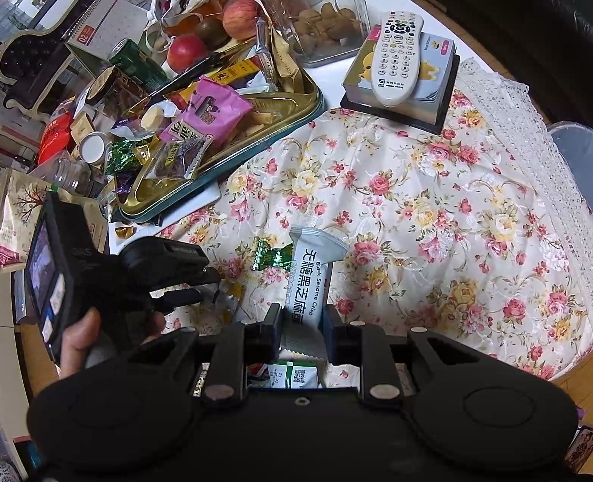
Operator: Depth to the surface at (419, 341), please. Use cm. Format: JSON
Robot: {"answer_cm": 8.0}
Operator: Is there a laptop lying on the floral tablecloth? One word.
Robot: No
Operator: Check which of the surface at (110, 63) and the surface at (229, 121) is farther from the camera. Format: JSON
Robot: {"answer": "surface at (110, 63)"}
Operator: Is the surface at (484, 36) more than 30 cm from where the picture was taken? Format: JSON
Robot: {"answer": true}
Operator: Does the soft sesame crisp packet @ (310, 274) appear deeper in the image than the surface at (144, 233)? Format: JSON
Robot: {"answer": false}
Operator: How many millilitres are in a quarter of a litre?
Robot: A quarter of a litre is 250 millilitres.
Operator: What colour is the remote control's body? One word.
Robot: White
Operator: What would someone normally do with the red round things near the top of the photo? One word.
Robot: Eat
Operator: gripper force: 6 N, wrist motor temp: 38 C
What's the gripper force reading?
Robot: It's 6 N.
